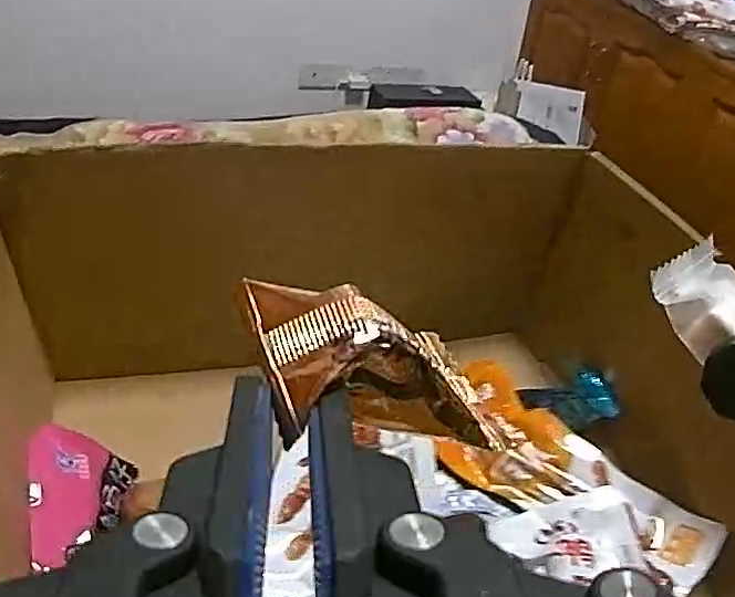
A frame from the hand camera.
Q1. Estimate depth: the surface at (383,53). Report lengths in meters.
A1. 2.056

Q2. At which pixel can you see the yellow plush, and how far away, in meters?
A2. not in the image

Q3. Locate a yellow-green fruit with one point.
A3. not in the image

Q4. Do you think the copper wrapper at (358,360) or the surface at (163,276) is closer to the camera?
A4. copper wrapper at (358,360)

Q5. How far into the scene is the surface at (723,37), counting from the camera, in meters?
A5. 1.490

